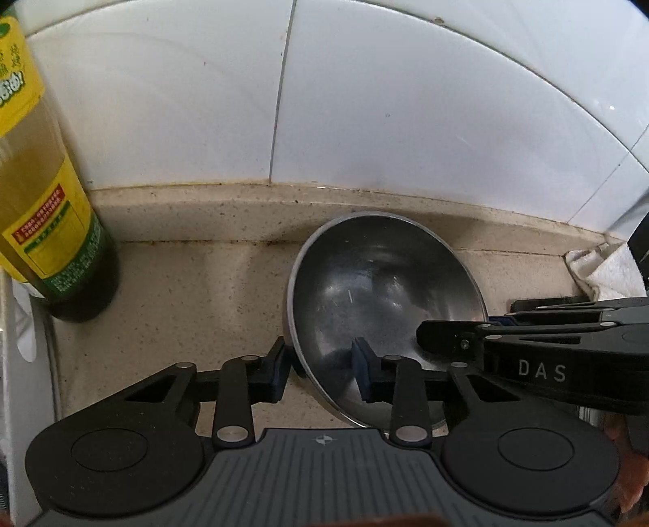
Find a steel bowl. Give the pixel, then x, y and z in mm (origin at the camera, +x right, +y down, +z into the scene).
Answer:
(377, 300), at (29, 14, 164)

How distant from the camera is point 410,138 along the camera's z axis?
0.168 m

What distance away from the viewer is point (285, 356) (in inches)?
4.67

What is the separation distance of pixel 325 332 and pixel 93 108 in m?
0.180

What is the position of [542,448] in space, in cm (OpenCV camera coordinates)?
(4.9, 3.9, 4.6)

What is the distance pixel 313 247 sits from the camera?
0.454ft

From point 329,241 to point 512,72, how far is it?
0.151m

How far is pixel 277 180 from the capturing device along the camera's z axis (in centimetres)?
18.8

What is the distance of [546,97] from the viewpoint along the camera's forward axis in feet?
0.438

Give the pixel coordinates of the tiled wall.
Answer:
[365,101]

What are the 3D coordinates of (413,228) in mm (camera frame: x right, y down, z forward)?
(47, -24, 155)

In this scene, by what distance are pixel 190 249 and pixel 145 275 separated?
0.038 m

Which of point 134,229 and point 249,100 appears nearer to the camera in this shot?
point 249,100

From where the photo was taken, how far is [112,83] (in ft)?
0.343

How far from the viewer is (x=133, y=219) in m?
0.173

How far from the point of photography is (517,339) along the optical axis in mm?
93

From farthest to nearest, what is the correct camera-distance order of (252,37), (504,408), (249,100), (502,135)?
(502,135) > (249,100) > (252,37) > (504,408)

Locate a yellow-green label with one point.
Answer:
[44,211]

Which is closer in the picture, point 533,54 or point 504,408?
point 504,408

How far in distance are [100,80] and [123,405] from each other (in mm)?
155

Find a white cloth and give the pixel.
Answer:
(604, 268)
